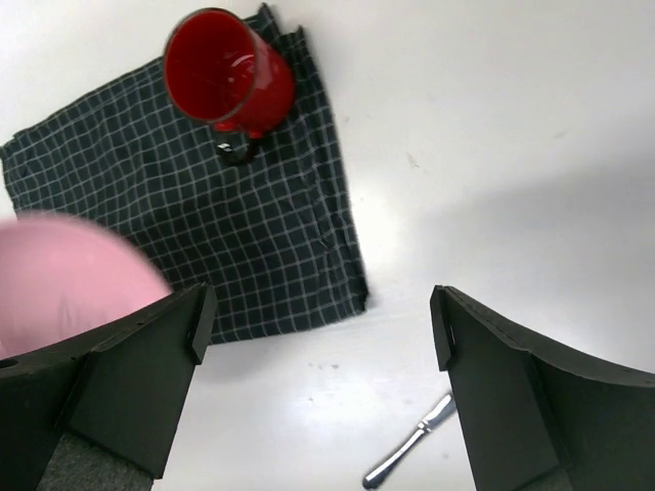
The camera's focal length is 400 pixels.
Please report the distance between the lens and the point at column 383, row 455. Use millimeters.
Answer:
Roughly 398 millimeters.
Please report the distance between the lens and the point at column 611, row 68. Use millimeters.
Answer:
Roughly 311 millimeters.
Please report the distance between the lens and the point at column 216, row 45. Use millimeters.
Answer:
Roughly 356 millimeters.
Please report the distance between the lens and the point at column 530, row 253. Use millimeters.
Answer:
Roughly 341 millimeters.
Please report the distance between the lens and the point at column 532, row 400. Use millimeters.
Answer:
Roughly 78 millimeters.
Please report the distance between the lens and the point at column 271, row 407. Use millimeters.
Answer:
Roughly 429 millimeters.
